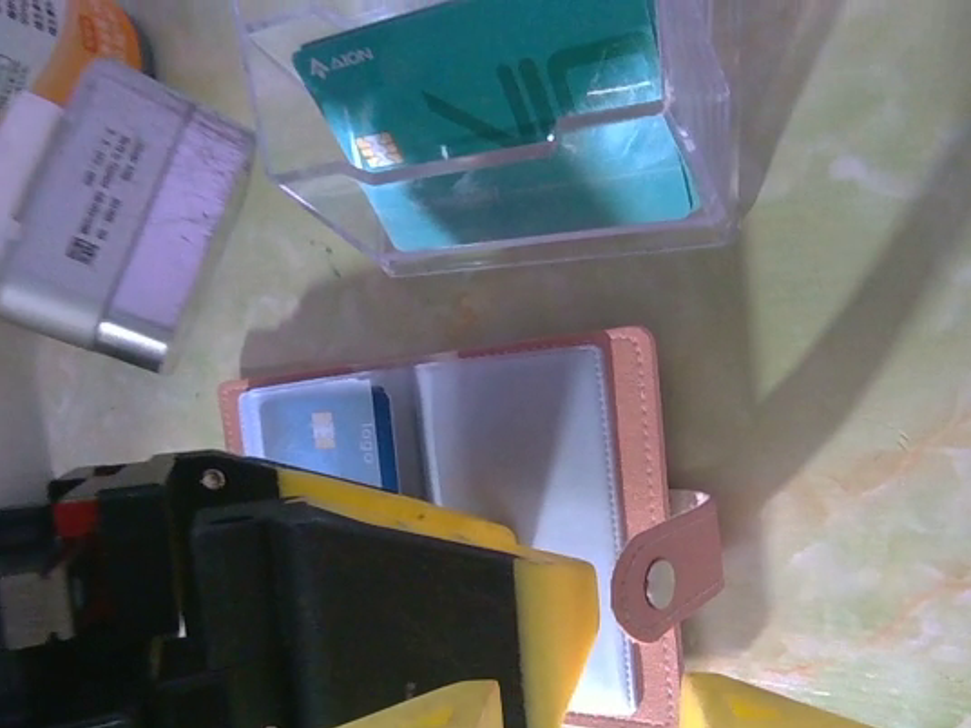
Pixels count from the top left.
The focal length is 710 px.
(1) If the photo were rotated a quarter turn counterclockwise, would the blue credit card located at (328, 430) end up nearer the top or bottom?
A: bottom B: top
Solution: A
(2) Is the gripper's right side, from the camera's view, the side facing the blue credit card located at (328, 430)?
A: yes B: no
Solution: B
